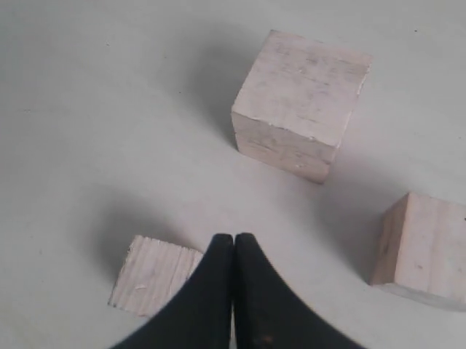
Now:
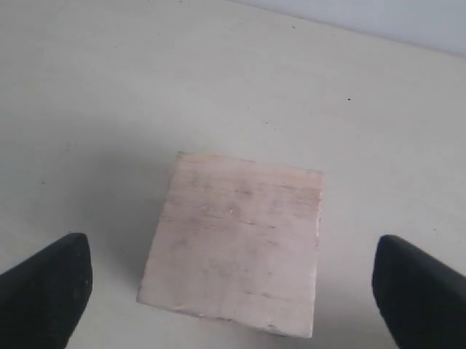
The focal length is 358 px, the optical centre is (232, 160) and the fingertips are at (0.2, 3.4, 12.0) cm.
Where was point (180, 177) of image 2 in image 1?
[269, 46]
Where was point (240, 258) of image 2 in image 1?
[300, 98]
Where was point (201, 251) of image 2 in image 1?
[275, 90]
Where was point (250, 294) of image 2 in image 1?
[302, 118]
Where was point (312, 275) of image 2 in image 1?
[347, 115]
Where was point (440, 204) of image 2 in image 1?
out of view
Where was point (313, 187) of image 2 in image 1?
[363, 64]
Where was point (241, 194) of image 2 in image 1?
[309, 61]
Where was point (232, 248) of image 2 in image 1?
[296, 91]
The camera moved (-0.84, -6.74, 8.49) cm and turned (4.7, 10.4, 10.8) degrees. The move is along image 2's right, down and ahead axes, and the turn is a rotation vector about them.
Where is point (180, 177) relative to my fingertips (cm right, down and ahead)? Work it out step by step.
Match in image 1: (269, 46)
Lens distortion: small
Corrected for the turn = (269, 46) rotated by (-4.7, -10.4, -10.8) degrees = (185, 78)
Parallax in y = 78 - 177 = -99 px
Pixels from centre = 78 - 160 = -82 px
Depth = (focal length × move down - pixels from centre × move ahead) / parallax = (358 × (-6.74) - (-82) × 8.49) / (-99) = (-2412.92 - (-696.18)) / (-99) = -1716.74 / (-99) = 17.3 cm
Right of the camera = (x - centre x) × depth / focal length = (180 - 232) × 17.3 / 358 = -2.5 cm
Down from the camera = (y - centre y) × depth / focal length = (177 - 160) × 17.3 / 358 = 0.8 cm
Offset = (right, down, depth) - fingertips = (-2.5, 0.8, 17.3) - (0.2, 3.4, 12.0) = (-2.7, -2.6, 5.3) cm
Would the fingertips close on that exact spot? no
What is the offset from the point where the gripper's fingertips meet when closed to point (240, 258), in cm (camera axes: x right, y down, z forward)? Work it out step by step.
Match in image 1: (300, 98)
Lens distortion: small
Corrected for the turn = (300, 98) rotated by (-4.7, -10.4, -10.8) degrees = (224, 123)
Parallax in y = 123 - 258 = -135 px
Pixels from centre = 123 - 160 = -37 px
Depth = (focal length × move down - pixels from centre × move ahead) / parallax = (358 × (-6.74) - (-37) × 8.49) / (-135) = (-2412.92 - (-314.13)) / (-135) = -2098.79 / (-135) = 15.5 cm
Right of the camera = (x - centre x) × depth / focal length = (240 - 232) × 15.5 / 358 = 0.3 cm
Down from the camera = (y - centre y) × depth / focal length = (258 - 160) × 15.5 / 358 = 4.2 cm
Offset = (right, down, depth) - fingertips = (0.3, 4.2, 15.5) - (0.2, 3.4, 12.0) = (0.1, 0.8, 3.5) cm
Would the fingertips close on that exact spot? no
